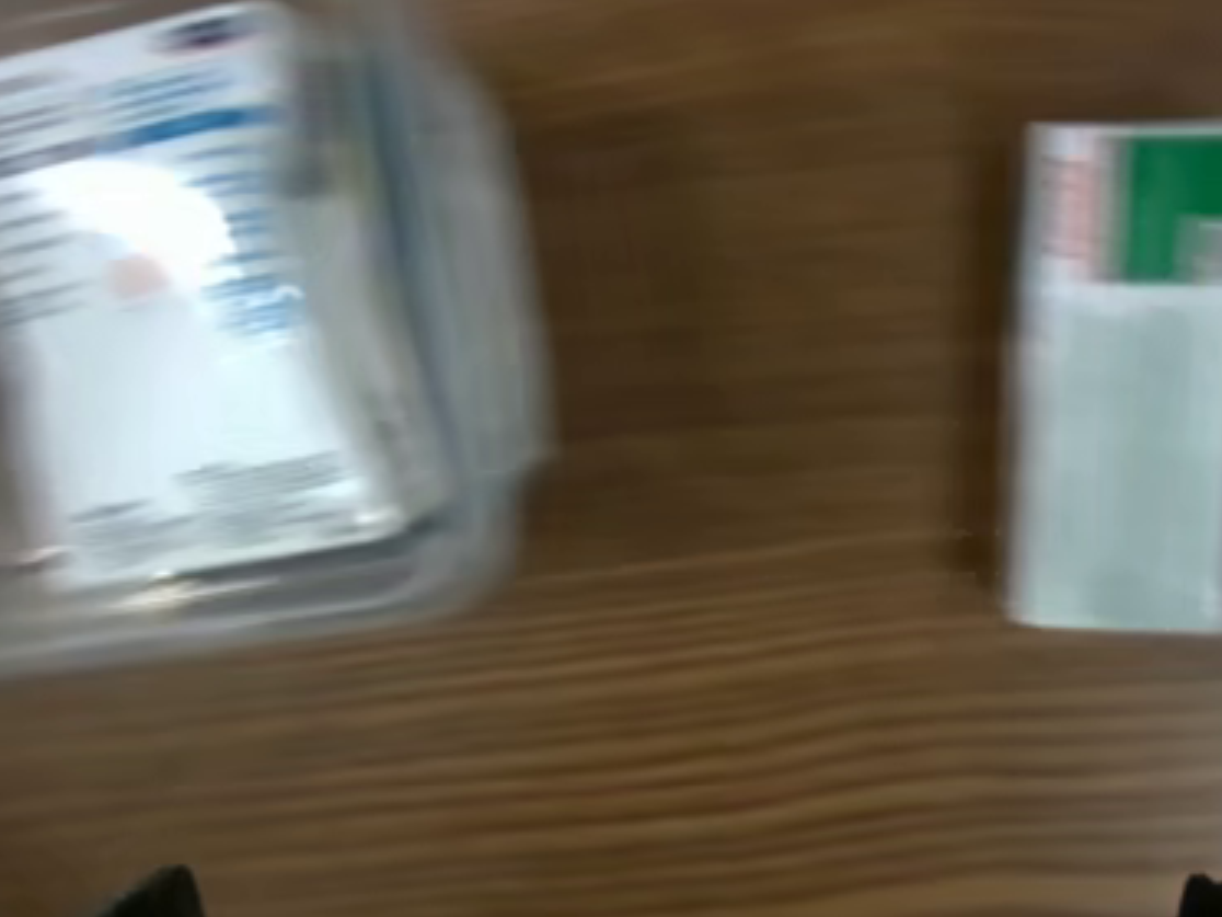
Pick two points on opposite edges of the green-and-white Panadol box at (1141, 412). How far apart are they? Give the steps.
Real size ≈ 12.1 cm
Opposite edges: (1125, 629), (1163, 127)
Size in the image = sqrt((1163 - 1125)^2 + (629 - 127)^2) = 503 px
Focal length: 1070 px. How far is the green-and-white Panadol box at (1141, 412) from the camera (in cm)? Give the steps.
Depth = focal length * real size / size in the image = 1070 * 12.1 / 503 = 25.7 cm
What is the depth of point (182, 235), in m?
0.208
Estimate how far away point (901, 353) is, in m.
0.279
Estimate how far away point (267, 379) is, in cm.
21.4
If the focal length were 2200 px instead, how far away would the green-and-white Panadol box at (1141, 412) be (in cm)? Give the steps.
Depth = focal length * real size / size in the image = 2200 * 12.1 / 503 = 52.9 cm
